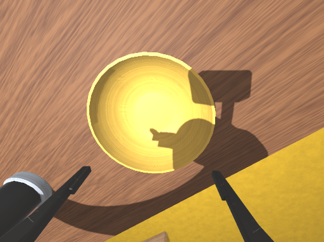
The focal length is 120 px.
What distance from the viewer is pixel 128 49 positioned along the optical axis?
0.547ft

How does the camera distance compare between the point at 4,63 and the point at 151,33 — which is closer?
the point at 151,33

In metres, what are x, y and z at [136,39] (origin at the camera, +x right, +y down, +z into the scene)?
(-0.034, -0.108, 0.162)

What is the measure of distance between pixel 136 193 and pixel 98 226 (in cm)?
17.3

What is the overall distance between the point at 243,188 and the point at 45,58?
1.447 meters

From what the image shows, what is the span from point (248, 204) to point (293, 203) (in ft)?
1.253

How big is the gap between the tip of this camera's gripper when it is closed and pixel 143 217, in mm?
285

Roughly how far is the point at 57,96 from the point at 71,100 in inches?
0.89

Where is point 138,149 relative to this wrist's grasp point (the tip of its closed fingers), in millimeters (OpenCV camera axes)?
(-29, 8, 104)

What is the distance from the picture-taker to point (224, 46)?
158mm

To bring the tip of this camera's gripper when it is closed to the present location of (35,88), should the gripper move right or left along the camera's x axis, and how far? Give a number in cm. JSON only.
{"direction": "left", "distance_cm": 19.2}

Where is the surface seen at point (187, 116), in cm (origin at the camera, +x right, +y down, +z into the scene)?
(3.8, -0.6, 18.4)

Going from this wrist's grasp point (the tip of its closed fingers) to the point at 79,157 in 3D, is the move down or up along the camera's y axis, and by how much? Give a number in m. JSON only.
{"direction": "down", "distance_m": 0.034}

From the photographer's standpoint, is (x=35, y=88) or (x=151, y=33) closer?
(x=151, y=33)

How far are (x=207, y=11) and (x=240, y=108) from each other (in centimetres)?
13.6

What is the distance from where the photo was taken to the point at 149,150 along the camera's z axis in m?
0.200

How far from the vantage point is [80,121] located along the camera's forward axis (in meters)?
0.212

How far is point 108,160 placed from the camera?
0.787ft

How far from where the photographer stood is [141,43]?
16.3 centimetres

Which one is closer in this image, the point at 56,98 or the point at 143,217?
the point at 56,98

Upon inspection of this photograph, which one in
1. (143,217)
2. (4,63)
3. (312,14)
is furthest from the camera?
(143,217)

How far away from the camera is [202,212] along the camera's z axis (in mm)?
1236

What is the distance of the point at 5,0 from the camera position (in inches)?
6.12

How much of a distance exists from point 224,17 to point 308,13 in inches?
3.68

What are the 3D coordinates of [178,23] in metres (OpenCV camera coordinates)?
(0.021, -0.122, 0.152)

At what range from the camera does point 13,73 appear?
7.44 inches

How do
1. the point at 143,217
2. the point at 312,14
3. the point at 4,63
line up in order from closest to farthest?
the point at 312,14 → the point at 4,63 → the point at 143,217
